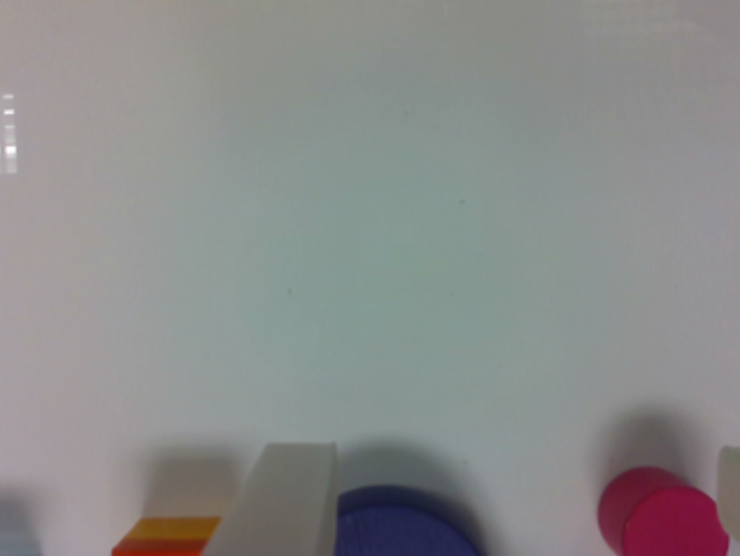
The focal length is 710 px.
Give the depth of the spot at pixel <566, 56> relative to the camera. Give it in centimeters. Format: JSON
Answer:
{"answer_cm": 25.2}
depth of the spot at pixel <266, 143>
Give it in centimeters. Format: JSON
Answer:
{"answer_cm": 25.3}
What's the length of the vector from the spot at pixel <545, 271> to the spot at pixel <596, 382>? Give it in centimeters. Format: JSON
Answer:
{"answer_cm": 4.3}
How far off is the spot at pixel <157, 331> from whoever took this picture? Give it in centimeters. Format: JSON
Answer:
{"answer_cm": 25.4}
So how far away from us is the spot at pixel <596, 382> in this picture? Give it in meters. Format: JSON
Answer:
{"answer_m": 0.253}
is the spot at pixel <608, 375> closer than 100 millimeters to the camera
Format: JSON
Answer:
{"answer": false}
